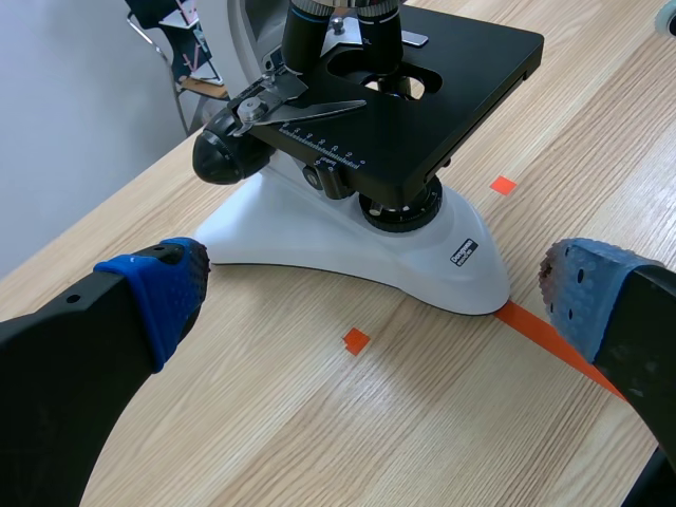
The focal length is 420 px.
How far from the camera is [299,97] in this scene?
0.806ft

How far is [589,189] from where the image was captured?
0.39m

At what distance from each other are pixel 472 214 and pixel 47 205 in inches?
50.36

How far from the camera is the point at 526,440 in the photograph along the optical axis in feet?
0.94

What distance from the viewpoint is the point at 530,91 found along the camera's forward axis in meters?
0.47

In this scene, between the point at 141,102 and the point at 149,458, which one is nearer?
the point at 149,458

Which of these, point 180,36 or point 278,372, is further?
point 180,36

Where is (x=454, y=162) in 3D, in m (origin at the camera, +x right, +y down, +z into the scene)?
(0.120, -0.105, 0.440)

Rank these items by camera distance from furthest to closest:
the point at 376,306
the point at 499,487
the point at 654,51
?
the point at 654,51 > the point at 376,306 > the point at 499,487

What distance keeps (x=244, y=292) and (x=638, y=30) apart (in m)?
0.55

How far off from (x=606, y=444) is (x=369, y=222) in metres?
0.22

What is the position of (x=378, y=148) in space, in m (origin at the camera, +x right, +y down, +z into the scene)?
(0.019, -0.057, 0.210)

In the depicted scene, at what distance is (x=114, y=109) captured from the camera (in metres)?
1.28

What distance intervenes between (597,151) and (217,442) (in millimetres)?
442

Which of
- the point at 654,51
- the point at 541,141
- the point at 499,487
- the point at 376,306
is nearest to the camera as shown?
the point at 499,487

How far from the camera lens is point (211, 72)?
1.19 metres

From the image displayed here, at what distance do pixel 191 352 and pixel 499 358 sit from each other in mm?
266

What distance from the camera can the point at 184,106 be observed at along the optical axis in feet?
4.46

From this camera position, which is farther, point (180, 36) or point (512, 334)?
point (180, 36)

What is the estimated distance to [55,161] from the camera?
3.843 ft

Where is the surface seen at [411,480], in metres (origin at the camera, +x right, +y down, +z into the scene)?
(0.049, 0.153, 0.288)

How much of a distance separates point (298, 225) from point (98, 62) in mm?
1224

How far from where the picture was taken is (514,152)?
429 millimetres
